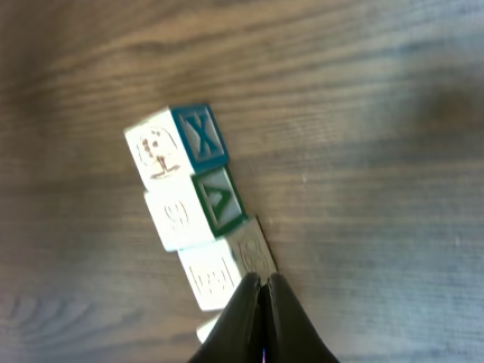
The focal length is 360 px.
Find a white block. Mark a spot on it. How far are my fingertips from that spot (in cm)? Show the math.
Where the fingertips would meet: at (261, 293), depth: about 9.5 cm
White block: at (219, 261), depth: about 15.7 cm
Ahead = object depth - fingertip depth = 15.7 - 9.5 = 6.2 cm
Right of the fingertips: about -1.9 cm
Down from the fingertips: about 0.9 cm
Straight-line distance = sqrt(ahead^2 + right^2 + down^2) = sqrt(6.2^2 + (-1.9)^2 + 0.9^2) = 6.5 cm
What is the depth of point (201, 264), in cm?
16.1
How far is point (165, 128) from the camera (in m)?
0.156
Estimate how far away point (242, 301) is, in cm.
7.5
